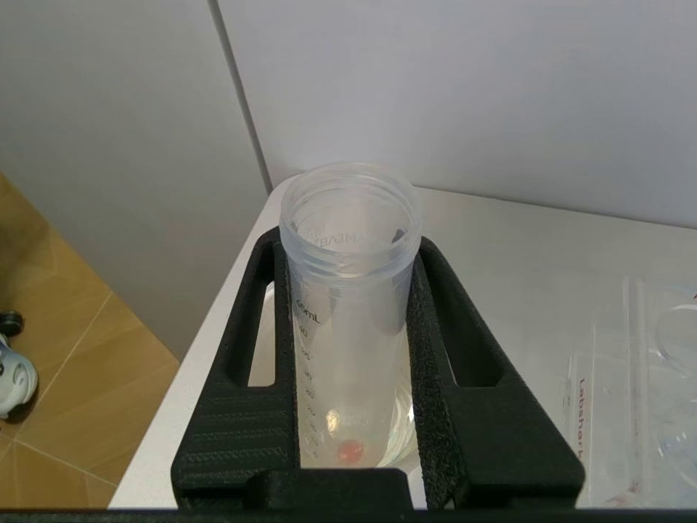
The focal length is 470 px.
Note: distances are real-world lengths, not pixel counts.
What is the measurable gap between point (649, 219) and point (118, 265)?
2.335 feet

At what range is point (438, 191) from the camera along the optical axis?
13.11 inches

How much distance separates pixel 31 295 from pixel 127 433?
575 mm

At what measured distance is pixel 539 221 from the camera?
304mm

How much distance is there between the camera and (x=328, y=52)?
277mm

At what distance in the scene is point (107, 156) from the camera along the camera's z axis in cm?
47.2

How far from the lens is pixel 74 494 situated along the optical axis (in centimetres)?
98.9

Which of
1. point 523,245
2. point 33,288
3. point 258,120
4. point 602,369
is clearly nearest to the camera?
point 602,369

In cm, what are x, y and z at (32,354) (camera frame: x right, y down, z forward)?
(-86.0, 25.4, 119.4)

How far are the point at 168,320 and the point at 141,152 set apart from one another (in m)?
0.544

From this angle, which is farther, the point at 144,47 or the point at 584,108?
the point at 144,47

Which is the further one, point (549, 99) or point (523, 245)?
point (523, 245)

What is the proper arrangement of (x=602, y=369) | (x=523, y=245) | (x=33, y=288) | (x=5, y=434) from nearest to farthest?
1. (x=602, y=369)
2. (x=523, y=245)
3. (x=5, y=434)
4. (x=33, y=288)

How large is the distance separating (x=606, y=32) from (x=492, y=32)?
1.93 inches

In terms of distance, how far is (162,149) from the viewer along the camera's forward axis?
42.3cm

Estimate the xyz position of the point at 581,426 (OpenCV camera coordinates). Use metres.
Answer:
(0.111, 0.079, 0.235)

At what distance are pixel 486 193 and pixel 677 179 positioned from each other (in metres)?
0.102

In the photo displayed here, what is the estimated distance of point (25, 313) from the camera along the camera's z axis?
1.268 metres

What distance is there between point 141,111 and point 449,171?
0.864ft

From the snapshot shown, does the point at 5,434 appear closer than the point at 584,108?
No

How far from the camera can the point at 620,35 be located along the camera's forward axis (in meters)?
0.222

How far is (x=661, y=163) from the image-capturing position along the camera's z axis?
0.268 meters

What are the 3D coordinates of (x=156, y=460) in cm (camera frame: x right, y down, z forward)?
(-10.5, 10.8, 24.7)
